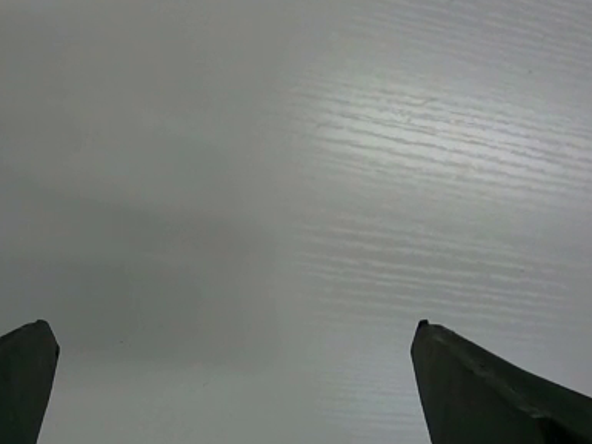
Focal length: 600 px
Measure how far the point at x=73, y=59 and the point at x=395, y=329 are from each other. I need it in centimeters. 17.3 cm
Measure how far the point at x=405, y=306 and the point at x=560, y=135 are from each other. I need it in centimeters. 9.6 cm
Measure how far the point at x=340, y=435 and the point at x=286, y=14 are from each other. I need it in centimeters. 18.2 cm
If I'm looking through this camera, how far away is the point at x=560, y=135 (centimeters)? 26.1 cm
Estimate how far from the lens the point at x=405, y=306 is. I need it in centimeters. 26.4 cm
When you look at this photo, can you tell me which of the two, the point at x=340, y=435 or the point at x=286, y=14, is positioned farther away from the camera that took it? the point at x=340, y=435
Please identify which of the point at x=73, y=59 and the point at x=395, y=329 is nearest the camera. the point at x=73, y=59
